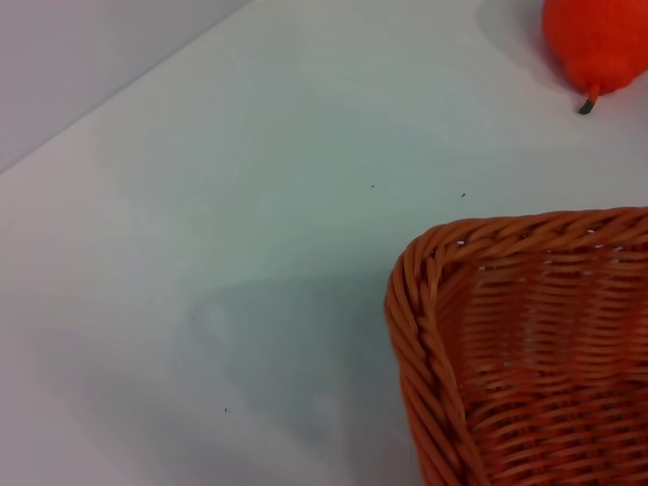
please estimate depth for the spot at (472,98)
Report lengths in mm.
405

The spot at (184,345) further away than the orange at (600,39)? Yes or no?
No

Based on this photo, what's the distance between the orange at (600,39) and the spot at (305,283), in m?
0.23

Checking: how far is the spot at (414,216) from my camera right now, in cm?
35

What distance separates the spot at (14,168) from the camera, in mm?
350

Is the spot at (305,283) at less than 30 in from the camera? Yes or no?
Yes

